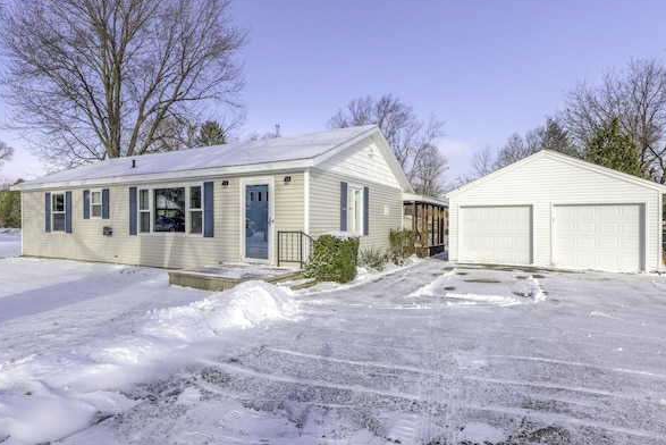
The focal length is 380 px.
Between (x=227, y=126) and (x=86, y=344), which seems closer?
(x=86, y=344)

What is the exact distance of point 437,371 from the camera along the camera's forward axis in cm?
339

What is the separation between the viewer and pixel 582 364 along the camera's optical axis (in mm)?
3610

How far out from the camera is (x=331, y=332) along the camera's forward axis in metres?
4.66

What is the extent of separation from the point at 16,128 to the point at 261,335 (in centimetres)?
2166

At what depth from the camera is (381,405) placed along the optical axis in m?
2.74

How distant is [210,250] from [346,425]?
8.15 m

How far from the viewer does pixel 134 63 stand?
2076cm

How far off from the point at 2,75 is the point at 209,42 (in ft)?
32.3

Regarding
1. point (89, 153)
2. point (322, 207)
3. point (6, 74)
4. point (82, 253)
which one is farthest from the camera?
point (89, 153)

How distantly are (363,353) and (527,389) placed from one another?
1.50 meters

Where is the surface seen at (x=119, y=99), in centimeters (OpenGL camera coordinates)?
(-1197, 691, -2101)

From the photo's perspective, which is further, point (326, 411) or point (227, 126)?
point (227, 126)

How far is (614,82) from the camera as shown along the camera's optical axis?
22.0m

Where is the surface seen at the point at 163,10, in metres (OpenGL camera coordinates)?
(-9.00, 11.27, -19.87)

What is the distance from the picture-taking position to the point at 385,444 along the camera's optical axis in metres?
2.23

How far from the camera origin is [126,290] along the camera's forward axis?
755cm

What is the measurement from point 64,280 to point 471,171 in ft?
120

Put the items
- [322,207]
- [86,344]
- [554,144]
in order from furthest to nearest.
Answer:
[554,144]
[322,207]
[86,344]

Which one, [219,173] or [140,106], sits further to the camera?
[140,106]

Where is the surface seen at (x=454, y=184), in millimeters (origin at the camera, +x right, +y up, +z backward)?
(12283, 3858, -38150)

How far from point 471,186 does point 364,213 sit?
156 inches

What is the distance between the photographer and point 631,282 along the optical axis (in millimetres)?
8978
